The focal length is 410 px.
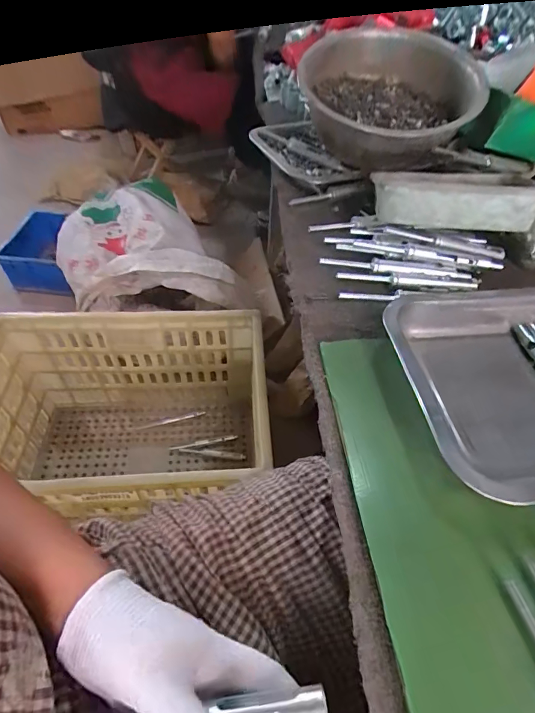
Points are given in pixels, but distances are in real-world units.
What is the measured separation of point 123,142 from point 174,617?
171.1cm

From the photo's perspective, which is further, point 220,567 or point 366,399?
point 220,567

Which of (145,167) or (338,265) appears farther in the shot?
(145,167)

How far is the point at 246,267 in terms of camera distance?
3.767ft

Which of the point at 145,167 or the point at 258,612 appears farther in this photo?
the point at 145,167

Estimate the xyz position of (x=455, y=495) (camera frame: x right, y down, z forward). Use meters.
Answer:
(0.128, 0.094, 0.277)

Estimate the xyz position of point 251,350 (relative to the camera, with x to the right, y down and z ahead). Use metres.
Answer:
(-0.034, -0.012, 0.858)

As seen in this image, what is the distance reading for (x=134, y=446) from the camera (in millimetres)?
914

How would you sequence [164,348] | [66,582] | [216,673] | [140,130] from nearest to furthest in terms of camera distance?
[216,673] → [66,582] → [164,348] → [140,130]

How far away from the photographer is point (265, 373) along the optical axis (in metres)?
0.939

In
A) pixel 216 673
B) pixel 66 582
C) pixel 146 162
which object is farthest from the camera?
pixel 146 162

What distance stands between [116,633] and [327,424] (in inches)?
7.42

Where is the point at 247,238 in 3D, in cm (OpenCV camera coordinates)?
(-6.5, -37.9, 130.6)

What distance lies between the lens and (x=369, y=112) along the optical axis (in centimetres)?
48.9

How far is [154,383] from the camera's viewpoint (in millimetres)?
934

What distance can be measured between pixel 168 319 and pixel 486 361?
583 mm

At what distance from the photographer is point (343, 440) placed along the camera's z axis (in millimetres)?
309

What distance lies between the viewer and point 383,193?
1.407ft

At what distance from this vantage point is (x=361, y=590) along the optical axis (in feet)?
0.807

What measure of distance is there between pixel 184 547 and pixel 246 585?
63 millimetres

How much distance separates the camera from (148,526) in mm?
392

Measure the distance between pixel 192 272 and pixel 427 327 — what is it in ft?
2.151

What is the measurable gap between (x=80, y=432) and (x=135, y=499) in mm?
374
